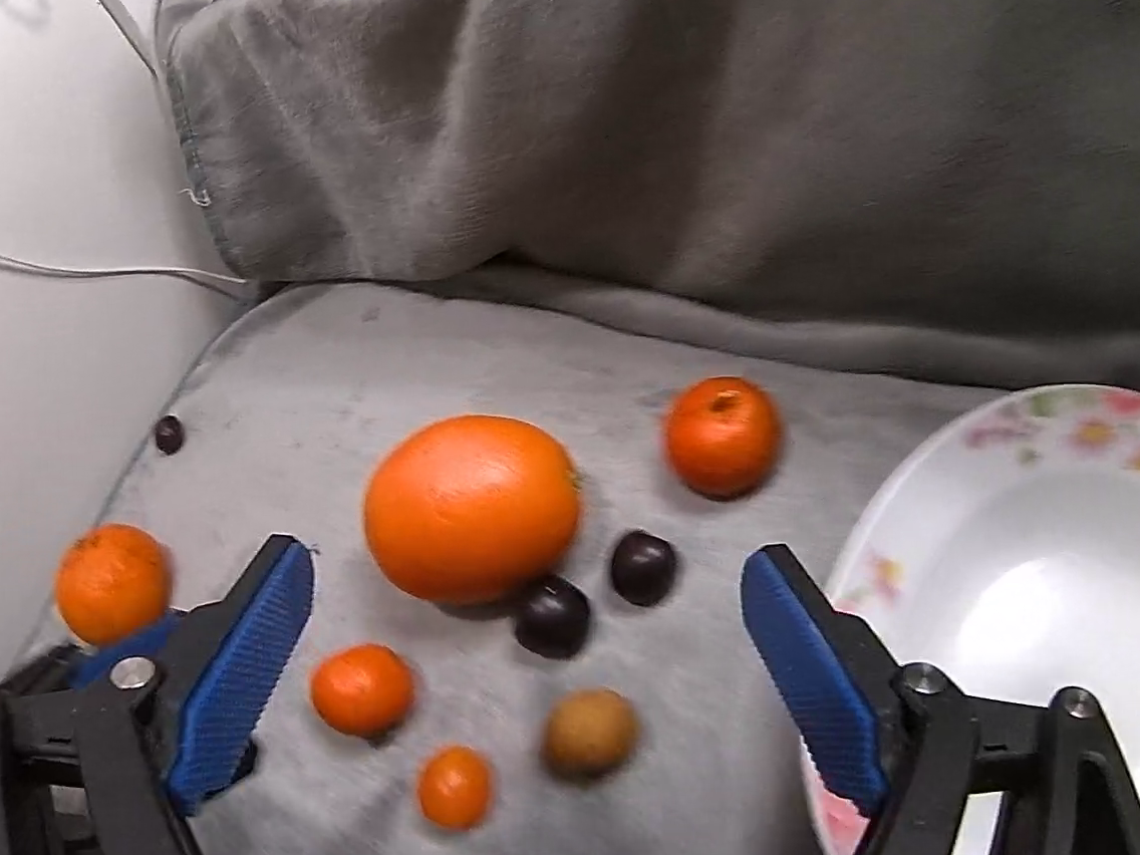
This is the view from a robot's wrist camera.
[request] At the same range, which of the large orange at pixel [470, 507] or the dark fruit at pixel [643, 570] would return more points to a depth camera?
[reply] The large orange
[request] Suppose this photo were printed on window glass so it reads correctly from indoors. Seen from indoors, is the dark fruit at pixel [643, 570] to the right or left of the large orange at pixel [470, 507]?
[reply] Right
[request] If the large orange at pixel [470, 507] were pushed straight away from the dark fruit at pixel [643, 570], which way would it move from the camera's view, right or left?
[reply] Left
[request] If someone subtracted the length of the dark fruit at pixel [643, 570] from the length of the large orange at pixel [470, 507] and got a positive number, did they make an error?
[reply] No
